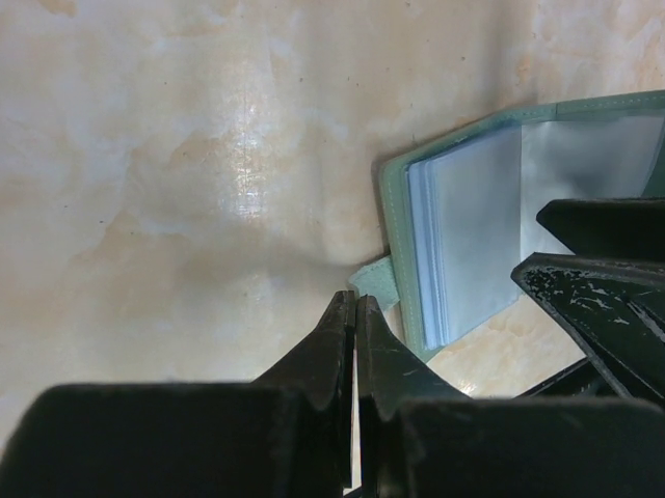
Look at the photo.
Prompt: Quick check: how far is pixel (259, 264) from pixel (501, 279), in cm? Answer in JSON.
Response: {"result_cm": 12.8}

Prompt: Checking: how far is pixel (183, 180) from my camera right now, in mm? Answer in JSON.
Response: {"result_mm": 138}

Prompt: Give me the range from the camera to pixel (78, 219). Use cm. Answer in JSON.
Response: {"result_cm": 12.6}

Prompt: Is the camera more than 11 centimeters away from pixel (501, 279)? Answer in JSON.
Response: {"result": true}

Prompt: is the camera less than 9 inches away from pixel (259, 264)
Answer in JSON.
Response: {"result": true}

